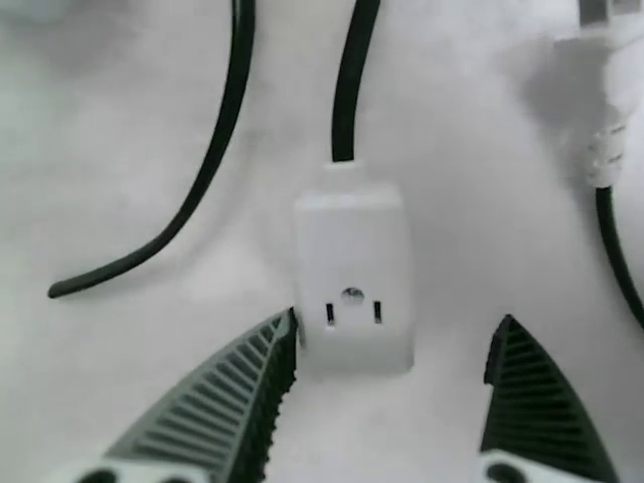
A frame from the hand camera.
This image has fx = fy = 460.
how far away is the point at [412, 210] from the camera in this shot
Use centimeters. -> roughly 11.6 cm
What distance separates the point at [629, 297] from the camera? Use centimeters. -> roughly 12.6 cm
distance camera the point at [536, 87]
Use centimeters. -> roughly 10.3 cm
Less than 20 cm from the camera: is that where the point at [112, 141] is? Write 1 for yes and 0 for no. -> 1
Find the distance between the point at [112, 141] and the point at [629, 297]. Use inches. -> roughly 5.6 in
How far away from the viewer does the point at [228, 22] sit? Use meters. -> roughly 0.098 m
